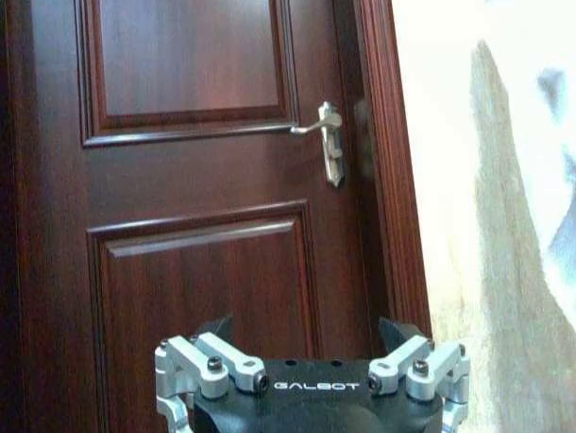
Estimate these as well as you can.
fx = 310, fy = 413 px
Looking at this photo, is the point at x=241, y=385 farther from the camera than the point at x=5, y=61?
no
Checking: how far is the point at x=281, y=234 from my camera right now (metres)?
0.665 m
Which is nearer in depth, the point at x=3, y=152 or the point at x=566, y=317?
the point at x=3, y=152
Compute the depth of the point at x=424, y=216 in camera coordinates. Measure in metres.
0.631 m
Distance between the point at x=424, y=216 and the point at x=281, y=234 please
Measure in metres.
0.300 m
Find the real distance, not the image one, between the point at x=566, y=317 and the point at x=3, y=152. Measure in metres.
1.161 m
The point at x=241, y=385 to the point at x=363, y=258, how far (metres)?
0.589 m
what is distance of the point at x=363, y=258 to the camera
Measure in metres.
0.685 m
